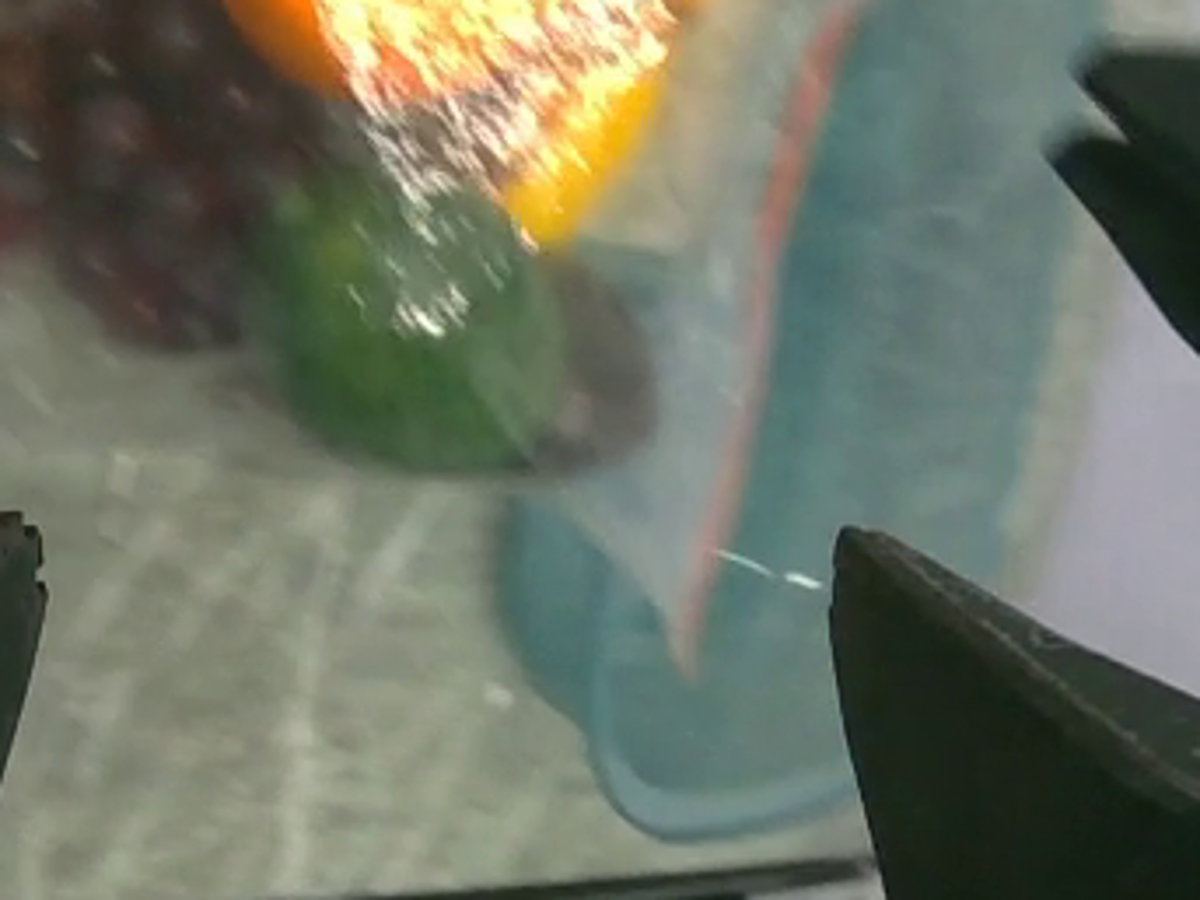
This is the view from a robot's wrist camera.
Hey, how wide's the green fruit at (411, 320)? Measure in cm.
6.6 cm, roughly.
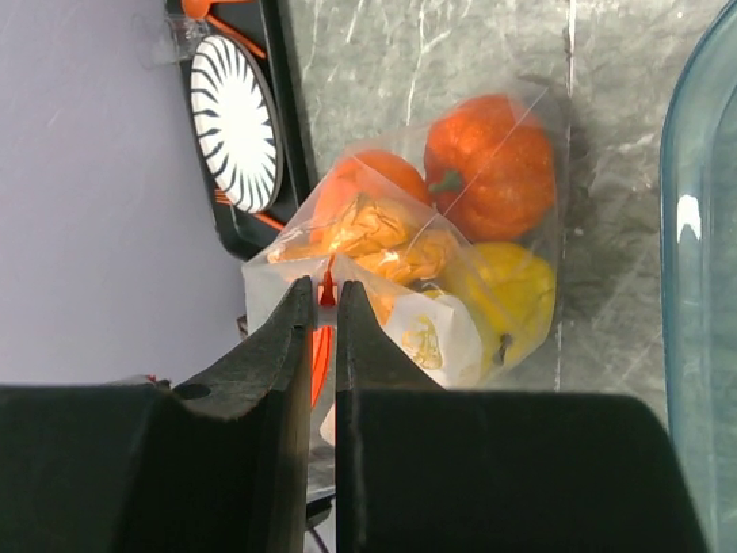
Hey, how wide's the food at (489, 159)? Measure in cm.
6.7 cm, roughly.
